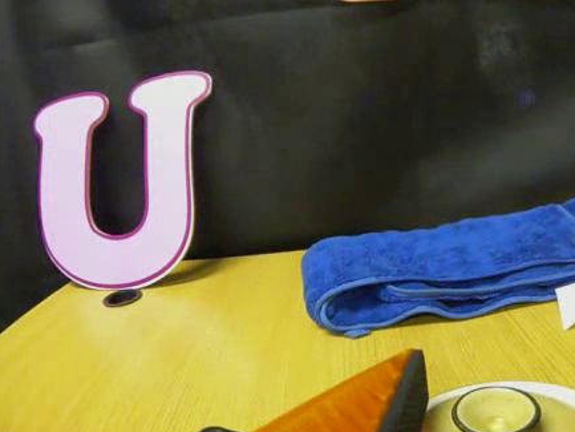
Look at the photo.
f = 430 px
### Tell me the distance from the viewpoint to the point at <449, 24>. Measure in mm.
496

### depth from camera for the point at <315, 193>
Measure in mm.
633

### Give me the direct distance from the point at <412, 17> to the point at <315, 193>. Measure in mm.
312

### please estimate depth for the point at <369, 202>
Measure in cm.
62.9

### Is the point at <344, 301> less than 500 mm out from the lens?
yes

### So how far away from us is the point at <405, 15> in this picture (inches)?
19.7

